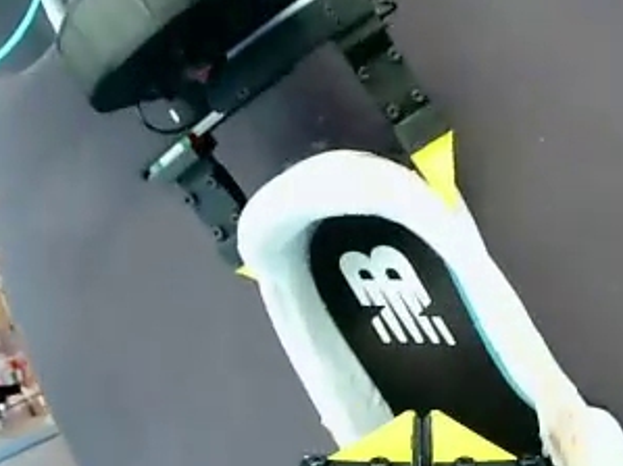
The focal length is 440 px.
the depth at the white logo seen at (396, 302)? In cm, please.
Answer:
approx. 19.4 cm
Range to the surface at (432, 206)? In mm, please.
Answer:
approx. 147 mm
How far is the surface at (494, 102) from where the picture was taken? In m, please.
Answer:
approx. 0.212 m
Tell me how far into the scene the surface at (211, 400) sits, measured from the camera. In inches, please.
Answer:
approx. 11.1 in
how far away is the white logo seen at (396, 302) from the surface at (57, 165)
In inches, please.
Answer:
approx. 13.0 in
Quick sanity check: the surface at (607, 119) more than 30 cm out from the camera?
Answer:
no
